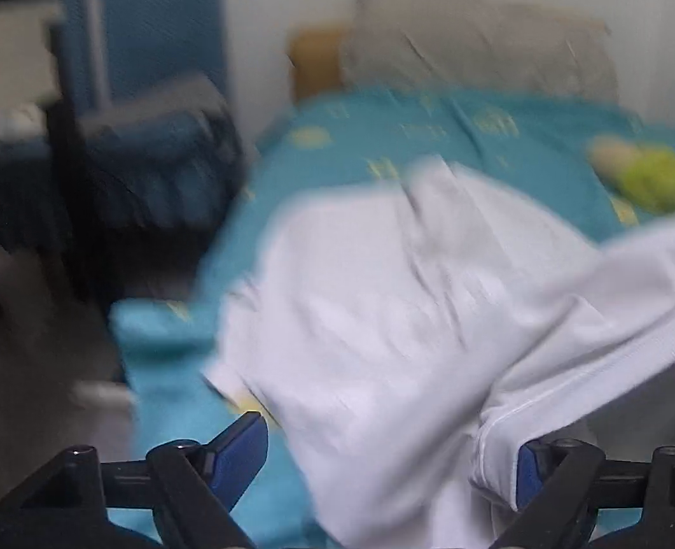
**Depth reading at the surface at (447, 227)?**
33.0 cm

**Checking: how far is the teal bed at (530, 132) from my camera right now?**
86.7 cm

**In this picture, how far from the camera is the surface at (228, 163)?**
116.5 cm

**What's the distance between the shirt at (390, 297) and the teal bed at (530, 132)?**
72.1 cm

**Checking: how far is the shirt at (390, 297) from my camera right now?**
31.3 cm

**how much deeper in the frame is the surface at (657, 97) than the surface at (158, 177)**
19.8 cm

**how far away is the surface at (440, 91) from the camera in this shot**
108.8 cm

